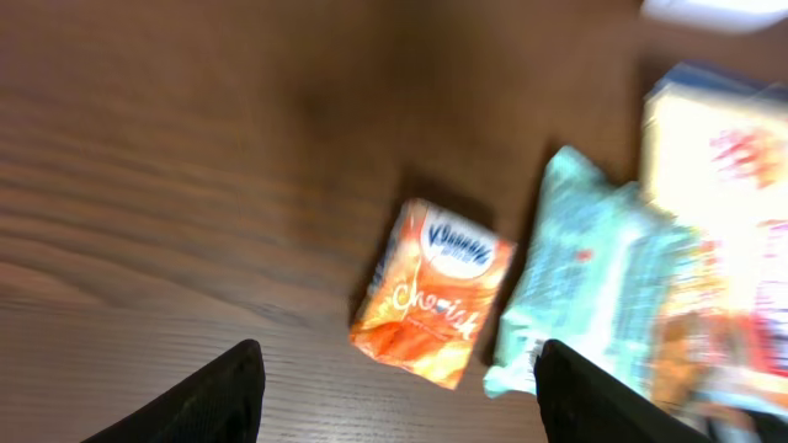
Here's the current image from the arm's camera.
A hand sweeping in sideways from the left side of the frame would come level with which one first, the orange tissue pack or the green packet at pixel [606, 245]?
the orange tissue pack
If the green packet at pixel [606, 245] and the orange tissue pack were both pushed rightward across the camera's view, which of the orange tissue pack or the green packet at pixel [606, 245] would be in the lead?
the green packet
